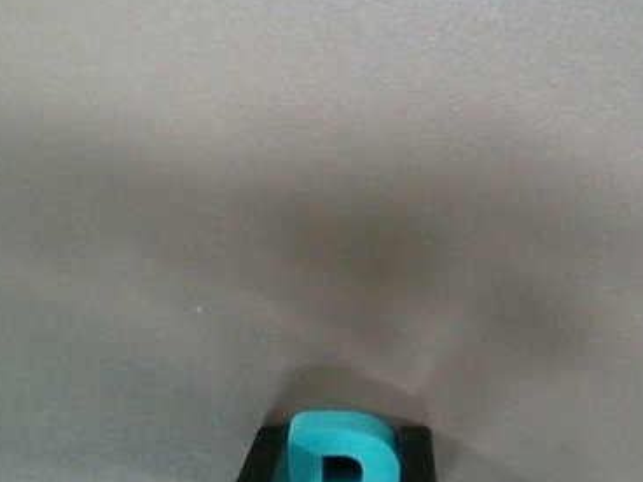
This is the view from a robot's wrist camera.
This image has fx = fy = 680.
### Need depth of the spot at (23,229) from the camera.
15.1 cm

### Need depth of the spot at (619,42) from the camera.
12.6 cm

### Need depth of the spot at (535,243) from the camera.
14.0 cm

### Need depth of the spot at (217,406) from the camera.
15.9 cm

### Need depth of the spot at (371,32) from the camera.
13.0 cm

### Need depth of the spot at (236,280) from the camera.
14.9 cm

